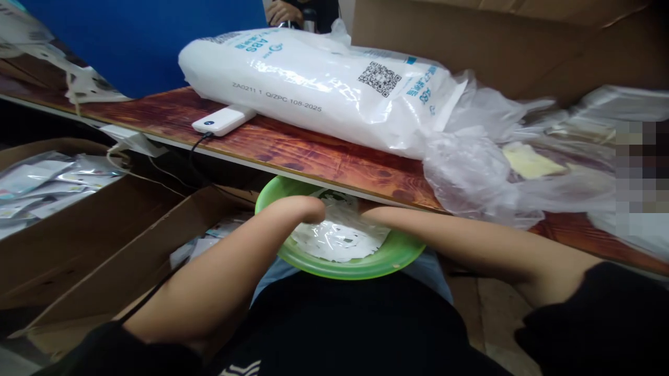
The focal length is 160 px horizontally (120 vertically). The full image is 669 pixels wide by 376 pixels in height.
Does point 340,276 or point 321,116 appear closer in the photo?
point 340,276

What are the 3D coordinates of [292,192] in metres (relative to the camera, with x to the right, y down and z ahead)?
(-0.117, 0.018, 0.417)

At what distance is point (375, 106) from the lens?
1.082 feet

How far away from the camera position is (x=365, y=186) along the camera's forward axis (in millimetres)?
326

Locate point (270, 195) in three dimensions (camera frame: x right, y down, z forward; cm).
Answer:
(-13.9, 2.4, 33.9)

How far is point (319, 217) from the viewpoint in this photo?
27.0 centimetres

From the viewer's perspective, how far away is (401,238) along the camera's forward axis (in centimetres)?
36.4

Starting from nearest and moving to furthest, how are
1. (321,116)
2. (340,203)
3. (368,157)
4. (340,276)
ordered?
(340,276)
(321,116)
(368,157)
(340,203)

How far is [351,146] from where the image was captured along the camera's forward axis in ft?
1.347

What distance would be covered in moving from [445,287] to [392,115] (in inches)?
20.49

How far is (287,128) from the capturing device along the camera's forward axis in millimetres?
433

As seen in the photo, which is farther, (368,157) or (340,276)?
(368,157)

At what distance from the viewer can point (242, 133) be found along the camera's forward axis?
0.403 meters

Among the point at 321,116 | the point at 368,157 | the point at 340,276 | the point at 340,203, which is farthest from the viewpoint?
the point at 340,203

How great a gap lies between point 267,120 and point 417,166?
0.418m

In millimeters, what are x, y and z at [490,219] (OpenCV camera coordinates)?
(242, 69, 260)

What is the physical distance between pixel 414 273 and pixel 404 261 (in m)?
0.115

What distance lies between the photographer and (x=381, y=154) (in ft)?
1.306

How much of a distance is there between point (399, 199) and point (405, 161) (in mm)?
142

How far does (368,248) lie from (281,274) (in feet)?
0.656

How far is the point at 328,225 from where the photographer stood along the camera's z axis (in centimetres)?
41.9

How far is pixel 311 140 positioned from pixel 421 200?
1.012 feet
